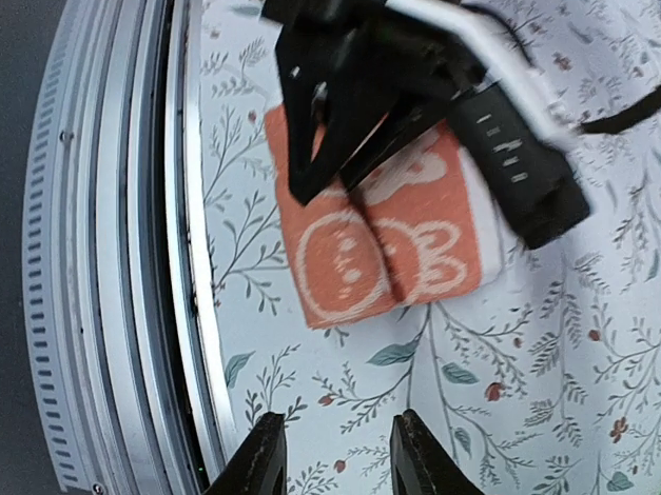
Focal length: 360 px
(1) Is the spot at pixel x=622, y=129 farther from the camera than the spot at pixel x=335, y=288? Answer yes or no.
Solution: yes
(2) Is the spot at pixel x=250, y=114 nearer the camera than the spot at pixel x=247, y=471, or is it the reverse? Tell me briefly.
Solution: Should be the spot at pixel x=247, y=471.
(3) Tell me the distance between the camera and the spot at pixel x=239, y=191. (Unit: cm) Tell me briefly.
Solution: 21.4 centimeters or so.
